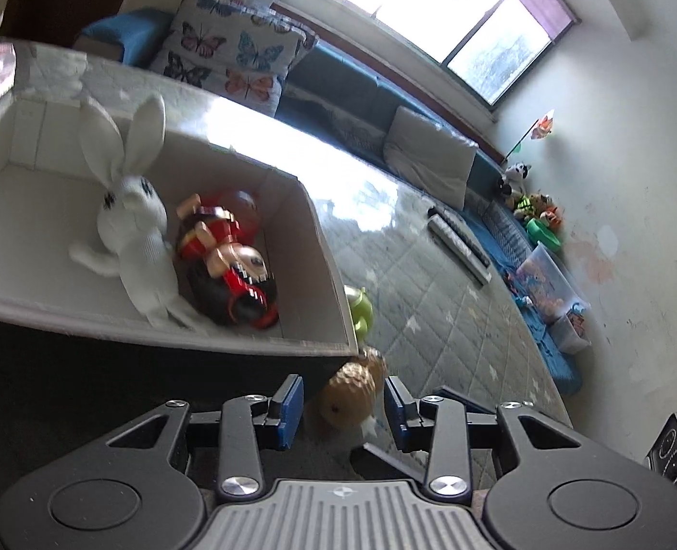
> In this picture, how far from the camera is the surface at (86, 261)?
8 in
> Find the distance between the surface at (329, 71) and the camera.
65 in
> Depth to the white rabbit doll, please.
8 in
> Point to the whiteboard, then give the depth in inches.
Not in view
